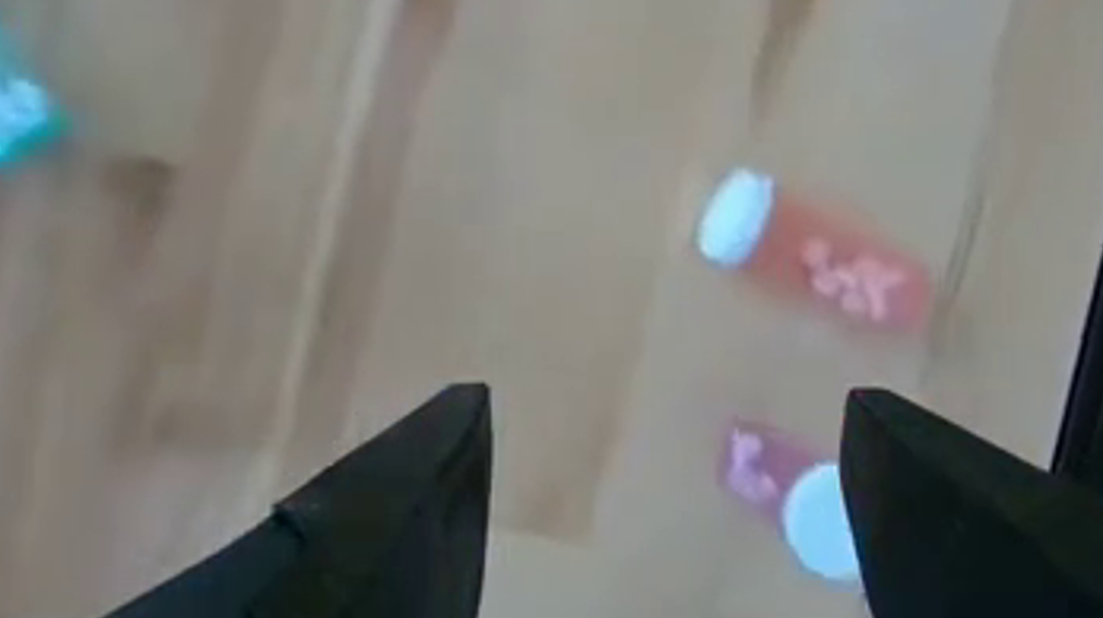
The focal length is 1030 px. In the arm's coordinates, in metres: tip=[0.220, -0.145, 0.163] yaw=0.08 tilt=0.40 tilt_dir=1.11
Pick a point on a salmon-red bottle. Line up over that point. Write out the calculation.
Salmon-red bottle: pixel (825, 274)
Spot straight below the gripper: (490, 320)
Gap right in the image ≈ 0.101 m
Gap up in the image ≈ 0.012 m
Image right, in the arm's axes = (cos(yaw), sin(yaw)) = (cos(0.08), sin(0.08)) = (0.997, 0.080)
Image up, in the arm's axes = (-sin(yaw), cos(yaw)) = (-0.080, 0.997)
Move = gap right × image right + gap up × image up = 0.101 × (0.997, 0.080) + 0.012 × (-0.080, 0.997) = (0.100, 0.020) m
New position = tip + move = (0.220, -0.145) + (0.100, 0.020) = (0.320, -0.125) m
Length of the move = √(0.100² + 0.020²) = 0.102 m
Lined up to begin with (within 0.02 m)? 0.102 ≥ 0.02, so no
